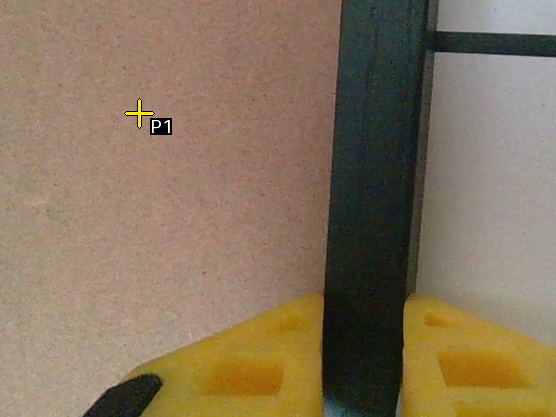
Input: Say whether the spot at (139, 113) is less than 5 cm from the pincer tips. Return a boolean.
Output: false
